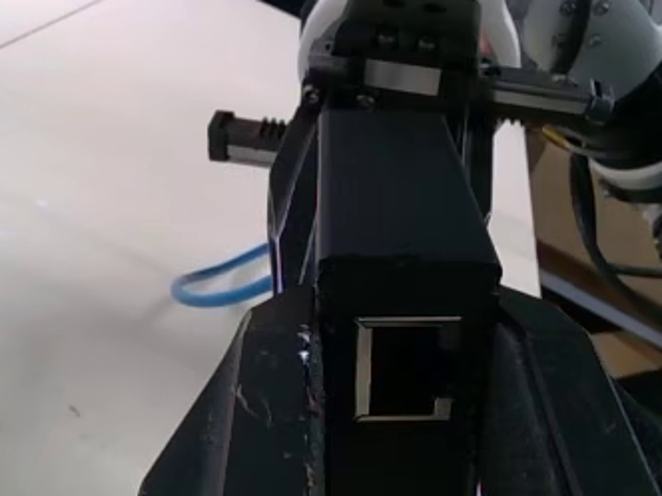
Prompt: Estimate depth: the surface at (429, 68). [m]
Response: In this image, the depth of the surface at (429, 68) is roughly 0.18 metres.

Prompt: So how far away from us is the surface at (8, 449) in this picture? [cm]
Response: From where the picture was taken, the surface at (8, 449) is about 27 centimetres away.

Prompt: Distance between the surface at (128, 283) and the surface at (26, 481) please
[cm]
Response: The actual distance between the surface at (128, 283) and the surface at (26, 481) is close to 12 centimetres.

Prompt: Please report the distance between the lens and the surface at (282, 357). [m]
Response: From the viewpoint of this photo, the surface at (282, 357) is 0.08 metres away.

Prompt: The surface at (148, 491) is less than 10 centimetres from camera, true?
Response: Yes.

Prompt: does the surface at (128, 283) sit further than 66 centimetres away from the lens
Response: No.

